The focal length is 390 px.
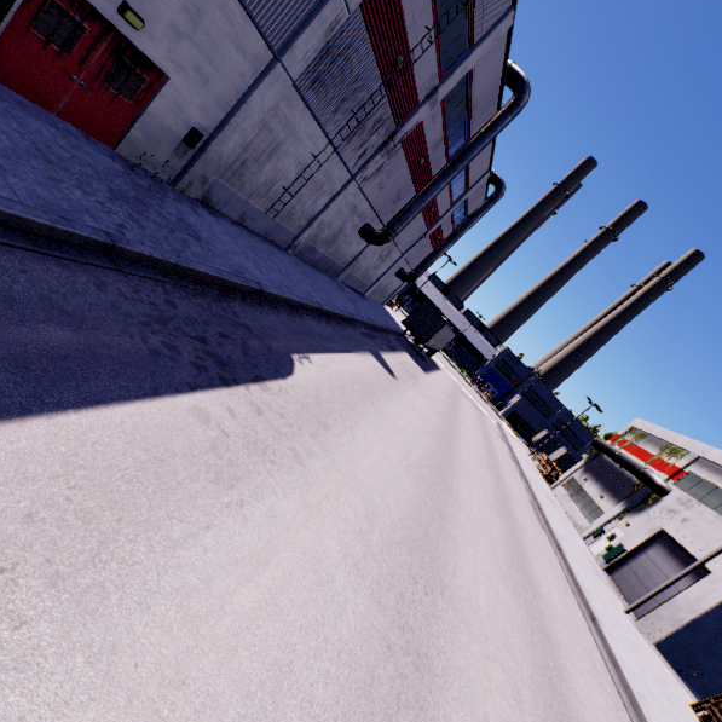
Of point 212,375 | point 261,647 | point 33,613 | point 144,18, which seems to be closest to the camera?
point 33,613

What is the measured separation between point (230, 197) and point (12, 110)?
7.43 m

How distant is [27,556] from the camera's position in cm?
288

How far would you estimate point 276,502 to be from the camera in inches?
215

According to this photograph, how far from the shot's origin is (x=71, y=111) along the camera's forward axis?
8.93 metres

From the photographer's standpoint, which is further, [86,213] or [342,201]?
[342,201]

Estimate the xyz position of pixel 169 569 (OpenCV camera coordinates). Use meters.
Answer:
(-1.76, 1.92, 3.63)

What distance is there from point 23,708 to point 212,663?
1324 mm

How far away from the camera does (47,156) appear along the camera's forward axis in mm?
7035

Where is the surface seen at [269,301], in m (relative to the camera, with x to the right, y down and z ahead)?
(-2.80, -1.82, 11.80)

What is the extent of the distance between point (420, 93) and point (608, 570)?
3014 centimetres

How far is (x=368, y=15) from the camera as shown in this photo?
12.2m

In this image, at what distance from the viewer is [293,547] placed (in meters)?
5.08

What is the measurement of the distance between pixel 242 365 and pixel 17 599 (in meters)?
5.17

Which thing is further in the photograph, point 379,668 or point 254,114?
point 254,114

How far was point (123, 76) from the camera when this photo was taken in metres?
9.08

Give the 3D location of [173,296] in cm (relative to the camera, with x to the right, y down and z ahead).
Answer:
(-362, -124, 748)

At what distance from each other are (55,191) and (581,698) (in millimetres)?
14336

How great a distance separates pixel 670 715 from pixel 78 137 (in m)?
23.0

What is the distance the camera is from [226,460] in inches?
208

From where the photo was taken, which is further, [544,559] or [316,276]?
[316,276]

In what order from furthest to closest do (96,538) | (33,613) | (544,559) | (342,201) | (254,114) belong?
1. (342,201)
2. (544,559)
3. (254,114)
4. (96,538)
5. (33,613)

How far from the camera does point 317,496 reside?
250 inches
